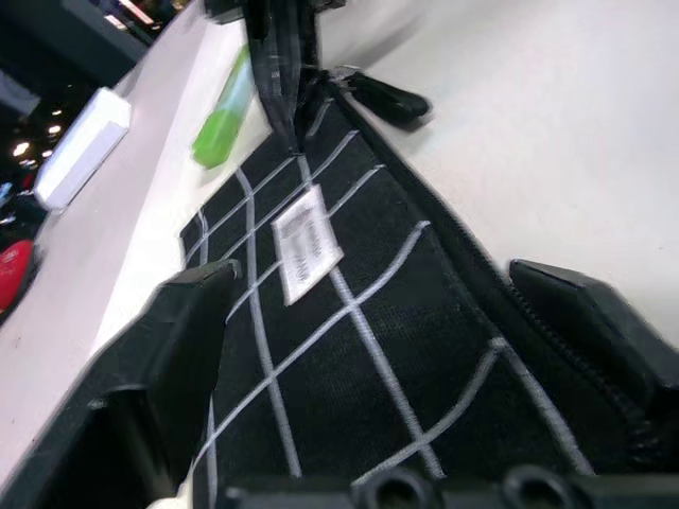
What's the z-distance of the highlighter @ <224, 118> from the camera?
11 inches
What's the z-distance of the spot at pixel <135, 230> from the camera?
12 inches
What's the z-distance of the spot at pixel <369, 437> from the camera?
4 inches
What's the z-distance of the spot at pixel <555, 205> from the camera?
4 inches
What's the z-distance of the spot at pixel <192, 296> from the camera?
3 inches
What's the z-distance of the spot at pixel <476, 380> from the camera?
4 inches
How far is the spot at pixel <653, 356> away from the highlighter @ <224, 118>?
11 inches
